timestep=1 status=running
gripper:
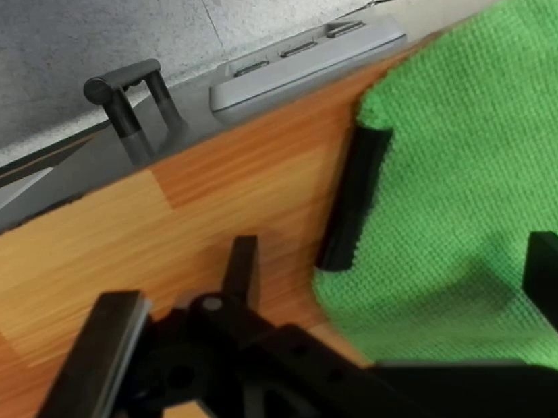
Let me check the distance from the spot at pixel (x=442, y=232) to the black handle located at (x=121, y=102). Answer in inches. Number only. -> 9.0
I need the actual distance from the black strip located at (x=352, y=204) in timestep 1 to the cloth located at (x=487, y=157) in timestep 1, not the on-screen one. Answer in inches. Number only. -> 1.8
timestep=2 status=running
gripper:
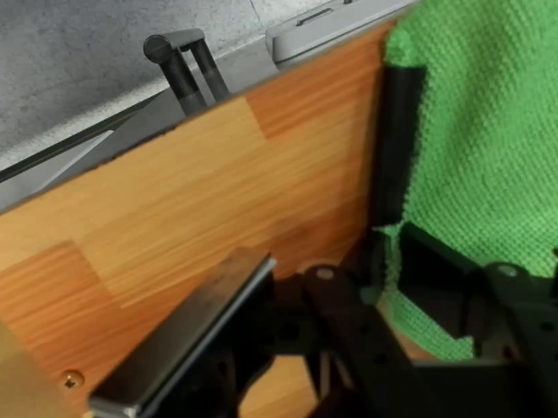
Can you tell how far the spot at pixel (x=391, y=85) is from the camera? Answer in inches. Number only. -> 5.9
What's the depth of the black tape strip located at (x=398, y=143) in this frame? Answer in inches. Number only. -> 6.0
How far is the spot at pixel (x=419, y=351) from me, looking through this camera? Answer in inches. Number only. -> 3.5
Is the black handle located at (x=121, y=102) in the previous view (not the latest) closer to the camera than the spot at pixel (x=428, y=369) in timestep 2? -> no
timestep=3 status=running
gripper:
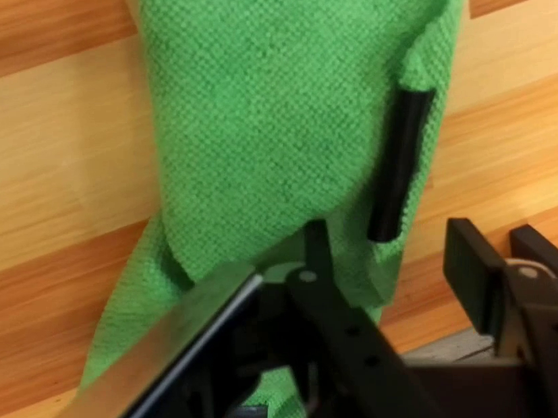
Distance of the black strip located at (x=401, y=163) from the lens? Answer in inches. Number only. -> 6.4
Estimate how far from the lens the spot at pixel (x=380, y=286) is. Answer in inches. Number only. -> 7.4
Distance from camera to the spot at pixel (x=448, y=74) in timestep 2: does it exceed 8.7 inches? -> no
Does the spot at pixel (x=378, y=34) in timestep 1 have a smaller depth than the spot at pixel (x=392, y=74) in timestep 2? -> no
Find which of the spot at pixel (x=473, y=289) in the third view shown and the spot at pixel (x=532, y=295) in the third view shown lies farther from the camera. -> spot at pixel (x=473, y=289) in the third view shown
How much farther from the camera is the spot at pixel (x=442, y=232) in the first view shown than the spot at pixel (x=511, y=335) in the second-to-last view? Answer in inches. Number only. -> 3.1
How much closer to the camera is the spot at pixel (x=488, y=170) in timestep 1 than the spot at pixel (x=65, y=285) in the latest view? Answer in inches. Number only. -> 1.3
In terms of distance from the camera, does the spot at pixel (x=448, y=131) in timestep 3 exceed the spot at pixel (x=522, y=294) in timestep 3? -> yes
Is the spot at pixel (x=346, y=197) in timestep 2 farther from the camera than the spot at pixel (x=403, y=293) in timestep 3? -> no
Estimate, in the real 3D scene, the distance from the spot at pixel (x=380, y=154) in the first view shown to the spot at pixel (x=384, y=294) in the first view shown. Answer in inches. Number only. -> 2.0
